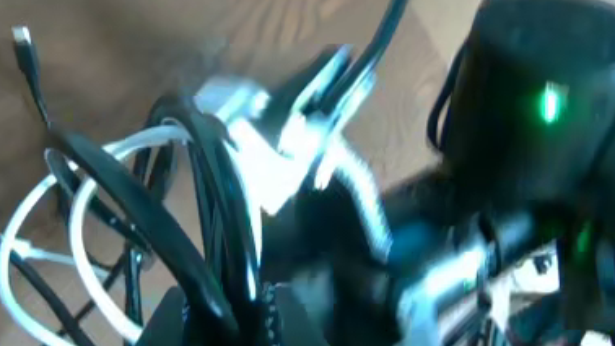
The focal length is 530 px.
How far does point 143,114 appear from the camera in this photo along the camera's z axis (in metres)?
0.368

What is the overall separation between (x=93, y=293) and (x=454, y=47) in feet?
2.486

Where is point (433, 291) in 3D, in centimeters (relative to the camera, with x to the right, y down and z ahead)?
(4.4, 4.2, 20.1)

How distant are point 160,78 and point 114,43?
0.044 metres

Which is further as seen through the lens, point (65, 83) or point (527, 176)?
point (65, 83)

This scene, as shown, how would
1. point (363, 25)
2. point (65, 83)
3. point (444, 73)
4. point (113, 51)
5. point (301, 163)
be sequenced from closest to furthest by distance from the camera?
point (301, 163) → point (65, 83) → point (113, 51) → point (363, 25) → point (444, 73)

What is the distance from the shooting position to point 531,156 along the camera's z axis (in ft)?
0.618

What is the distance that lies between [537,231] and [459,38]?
27.65 inches

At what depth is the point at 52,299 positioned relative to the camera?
0.905 feet

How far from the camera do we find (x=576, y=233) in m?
0.223

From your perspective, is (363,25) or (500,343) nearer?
(500,343)

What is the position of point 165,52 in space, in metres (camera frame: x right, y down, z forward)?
(-0.113, -0.095, 0.402)

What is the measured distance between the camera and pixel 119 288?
12.11 inches

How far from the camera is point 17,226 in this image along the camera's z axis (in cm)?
25.5

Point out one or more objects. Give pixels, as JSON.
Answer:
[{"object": "black cable", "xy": [212, 182]}, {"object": "white cable", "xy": [12, 250]}]

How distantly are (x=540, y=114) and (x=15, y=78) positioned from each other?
0.919 feet

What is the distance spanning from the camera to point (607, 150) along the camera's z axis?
0.631 ft

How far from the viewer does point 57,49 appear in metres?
0.326
